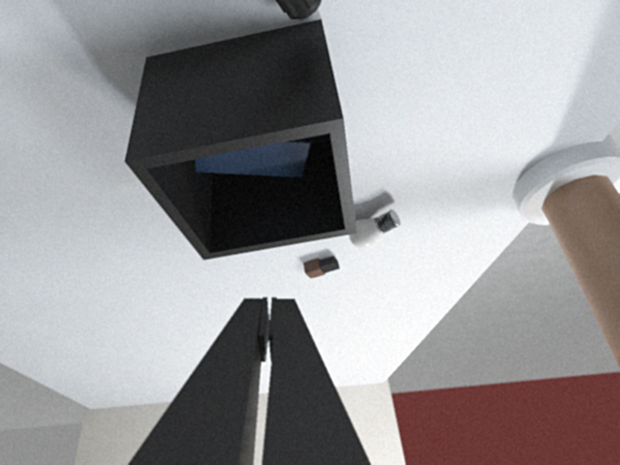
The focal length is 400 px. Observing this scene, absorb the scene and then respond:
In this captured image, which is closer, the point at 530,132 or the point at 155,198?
the point at 155,198

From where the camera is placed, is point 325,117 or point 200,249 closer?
point 325,117

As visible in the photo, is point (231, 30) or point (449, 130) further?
point (449, 130)

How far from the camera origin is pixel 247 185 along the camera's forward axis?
27.5 centimetres

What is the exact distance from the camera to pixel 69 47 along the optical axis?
0.21m

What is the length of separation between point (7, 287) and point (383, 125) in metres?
0.41

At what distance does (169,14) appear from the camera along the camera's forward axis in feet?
0.67

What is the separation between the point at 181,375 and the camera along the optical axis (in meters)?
0.74

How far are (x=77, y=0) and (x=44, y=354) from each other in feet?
1.80

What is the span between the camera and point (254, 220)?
0.26 meters

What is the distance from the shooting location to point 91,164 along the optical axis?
28.4 cm

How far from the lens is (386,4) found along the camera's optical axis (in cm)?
21.2

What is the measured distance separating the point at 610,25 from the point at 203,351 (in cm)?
61.6

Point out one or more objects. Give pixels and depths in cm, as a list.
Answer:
- bulb [374,229]: 35.7 cm
- plug [321,266]: 42.0 cm
- bin [237,115]: 18.3 cm

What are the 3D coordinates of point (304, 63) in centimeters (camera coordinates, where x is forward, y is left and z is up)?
(19.6, 0.3, 8.3)

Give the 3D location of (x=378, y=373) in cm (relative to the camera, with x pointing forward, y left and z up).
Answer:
(88.1, -15.0, -30.9)

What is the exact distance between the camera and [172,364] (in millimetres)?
680

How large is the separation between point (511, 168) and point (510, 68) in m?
0.10
